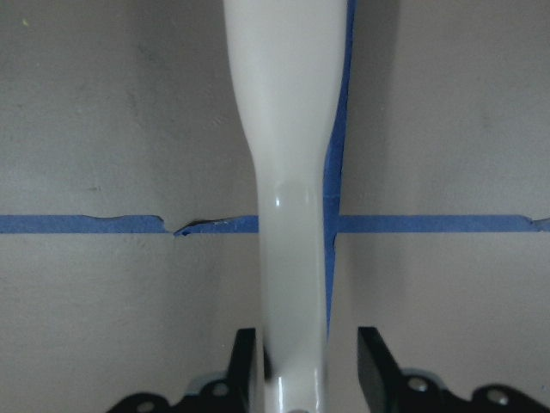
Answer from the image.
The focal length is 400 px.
[INFO] planar end effector move to the handle near (290, 224) (cm): left by 0.7 / up by 5.5
[INFO] the handle near (290, 224) depth from viewpoint (cm): 13.4
